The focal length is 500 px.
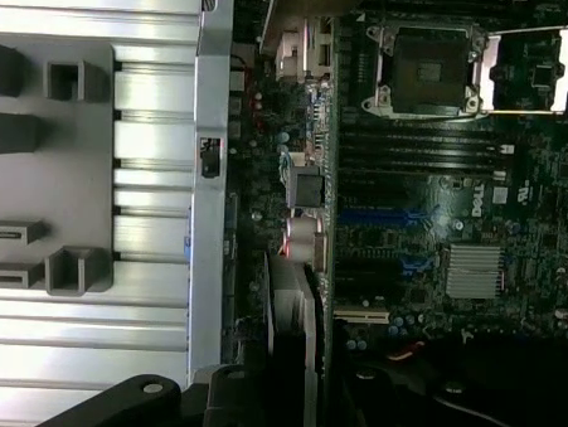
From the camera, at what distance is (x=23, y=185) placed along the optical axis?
401mm

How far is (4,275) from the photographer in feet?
1.283

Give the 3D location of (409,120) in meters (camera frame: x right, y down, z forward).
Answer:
(0.100, -0.074, 0.394)

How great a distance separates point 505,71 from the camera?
394mm

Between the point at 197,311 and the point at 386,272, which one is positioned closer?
the point at 197,311

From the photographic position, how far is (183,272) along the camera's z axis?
1.396 ft

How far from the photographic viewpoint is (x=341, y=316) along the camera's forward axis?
411 millimetres

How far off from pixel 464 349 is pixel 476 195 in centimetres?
12.4

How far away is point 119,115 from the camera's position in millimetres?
401

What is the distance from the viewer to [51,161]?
0.399 meters

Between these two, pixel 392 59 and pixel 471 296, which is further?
pixel 471 296

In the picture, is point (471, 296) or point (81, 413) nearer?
point (81, 413)

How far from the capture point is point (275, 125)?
1.281 ft

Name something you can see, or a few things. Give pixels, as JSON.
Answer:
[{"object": "gpu", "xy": [305, 194]}]

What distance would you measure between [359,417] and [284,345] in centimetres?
3.5

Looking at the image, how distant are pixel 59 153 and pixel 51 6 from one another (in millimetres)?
118

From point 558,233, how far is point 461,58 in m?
0.167

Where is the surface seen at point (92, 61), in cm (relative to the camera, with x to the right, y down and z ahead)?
(-15.4, -12.3, 38.8)
